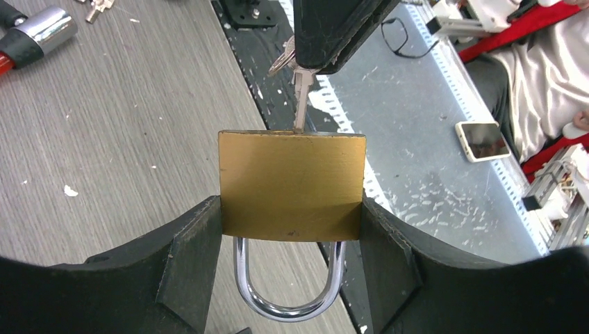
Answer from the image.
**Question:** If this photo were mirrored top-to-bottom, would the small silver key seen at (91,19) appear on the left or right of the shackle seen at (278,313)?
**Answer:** left

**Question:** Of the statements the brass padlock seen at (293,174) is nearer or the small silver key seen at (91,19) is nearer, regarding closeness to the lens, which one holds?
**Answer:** the brass padlock is nearer

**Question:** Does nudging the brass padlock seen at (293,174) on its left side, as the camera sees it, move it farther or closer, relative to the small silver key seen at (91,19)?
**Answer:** farther

